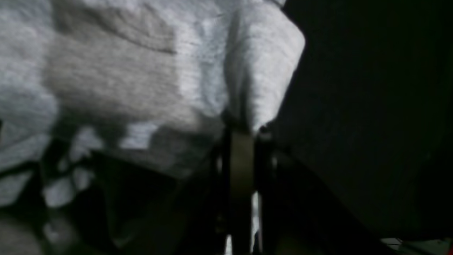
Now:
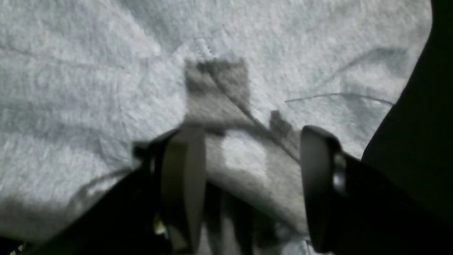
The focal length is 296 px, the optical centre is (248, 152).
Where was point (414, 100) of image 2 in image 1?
[313, 9]
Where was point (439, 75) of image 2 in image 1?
out of view
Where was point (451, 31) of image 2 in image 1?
out of view
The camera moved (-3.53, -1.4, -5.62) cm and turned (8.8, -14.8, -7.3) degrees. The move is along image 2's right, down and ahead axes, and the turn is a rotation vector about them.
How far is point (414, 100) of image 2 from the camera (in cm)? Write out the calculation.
In image 1: (313, 9)
Lens distortion: small
Corrected for the turn = (313, 9) rotated by (-8.8, 14.8, 7.3) degrees = (409, 65)
Shift in y = 65 - 100 = -35 px
Pixels from centre = 65 - 152 = -87 px
Depth = (focal length × move down - pixels from centre × move ahead) / shift = (296 × (-1.4) - (-87) × (-5.62)) / (-35) = (-414.4 - 488.94) / (-35) = -903.34 / (-35) = 25.8 cm
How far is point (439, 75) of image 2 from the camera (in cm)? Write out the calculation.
In image 1: out of view, so can't triangulate
Estimated depth ≈ 26.5 cm
